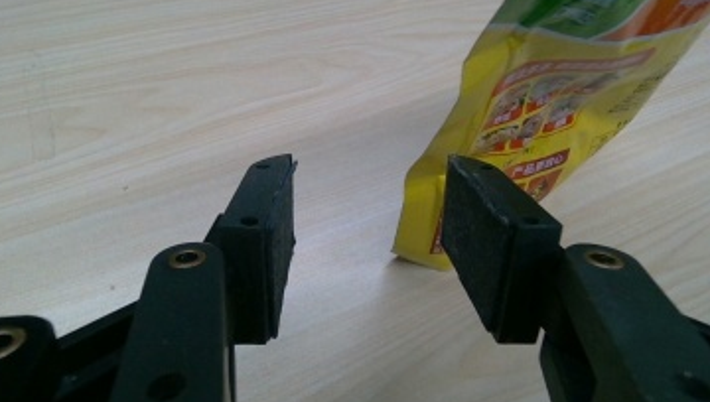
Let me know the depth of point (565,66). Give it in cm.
The camera is separated from point (565,66) by 11.1 centimeters.
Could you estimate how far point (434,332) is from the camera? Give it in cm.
Point (434,332) lies at roughly 16.1 centimeters from the camera.
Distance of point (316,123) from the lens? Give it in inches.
Point (316,123) lies at roughly 8.6 inches from the camera.
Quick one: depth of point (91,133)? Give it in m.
From where the picture was taken, point (91,133) is about 0.202 meters away.
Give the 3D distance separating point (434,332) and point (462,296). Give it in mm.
The vector from point (434,332) to point (462,296) has a length of 19 millimeters.
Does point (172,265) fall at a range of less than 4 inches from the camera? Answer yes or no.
yes
